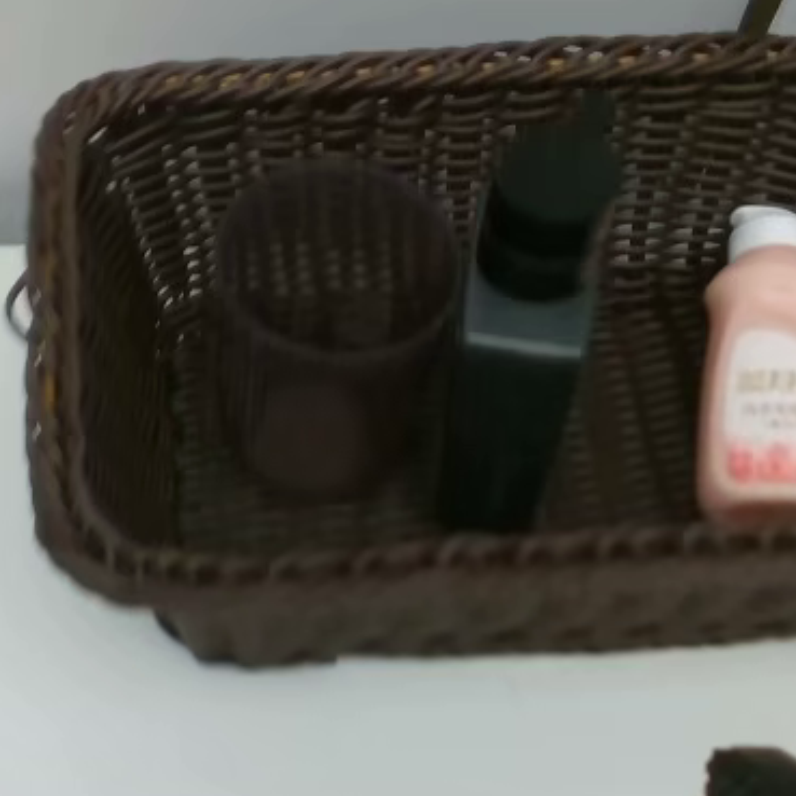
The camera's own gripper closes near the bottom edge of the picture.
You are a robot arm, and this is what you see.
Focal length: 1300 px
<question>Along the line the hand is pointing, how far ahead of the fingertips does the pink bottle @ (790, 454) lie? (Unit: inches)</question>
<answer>Around 10.4 in forward.</answer>
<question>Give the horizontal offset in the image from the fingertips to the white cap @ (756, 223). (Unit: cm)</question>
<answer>16.4 cm to the right, roughly.</answer>
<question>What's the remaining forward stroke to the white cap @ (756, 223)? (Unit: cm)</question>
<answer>Around 35.2 cm forward.</answer>
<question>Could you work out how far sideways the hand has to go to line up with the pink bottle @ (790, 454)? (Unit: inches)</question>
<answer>About 6.0 in to the right.</answer>
